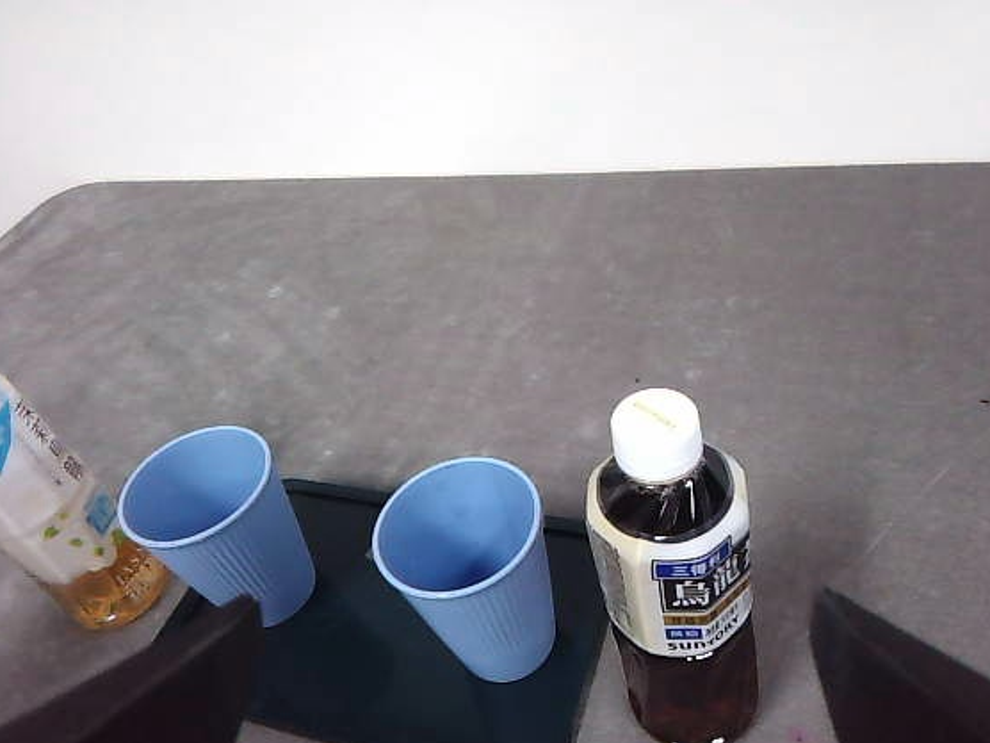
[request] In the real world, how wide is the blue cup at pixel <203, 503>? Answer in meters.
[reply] 0.076 m
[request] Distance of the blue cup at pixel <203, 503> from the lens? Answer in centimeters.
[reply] 47.4 cm
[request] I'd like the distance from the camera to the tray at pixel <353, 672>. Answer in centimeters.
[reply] 45.5 cm
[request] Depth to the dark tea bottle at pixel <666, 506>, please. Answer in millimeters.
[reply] 281 mm
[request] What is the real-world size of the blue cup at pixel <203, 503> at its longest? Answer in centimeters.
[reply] 12.1 cm
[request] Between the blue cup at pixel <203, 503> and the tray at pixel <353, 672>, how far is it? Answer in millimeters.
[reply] 133 mm
